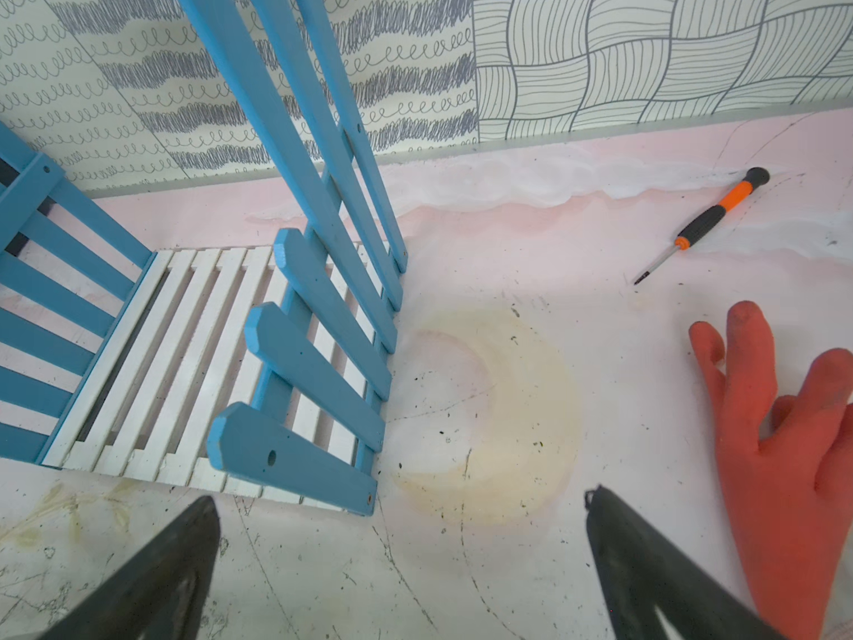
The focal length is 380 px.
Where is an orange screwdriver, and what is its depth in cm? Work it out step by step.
Location: (756, 178)
Edge pixels: (633, 282), (765, 169)
Span in pixels = √((765 − 633)² + (282 − 169)²) = 174 px
Real span ≈ 13.8 cm
Depth = focal length × real span / span in pixels = 380 × 13.8 / 174 = 30.1 cm
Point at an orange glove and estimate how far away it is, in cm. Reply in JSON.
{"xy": [793, 478], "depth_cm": 19.3}
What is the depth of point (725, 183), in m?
0.32
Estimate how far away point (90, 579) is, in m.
0.28
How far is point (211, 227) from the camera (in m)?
0.44
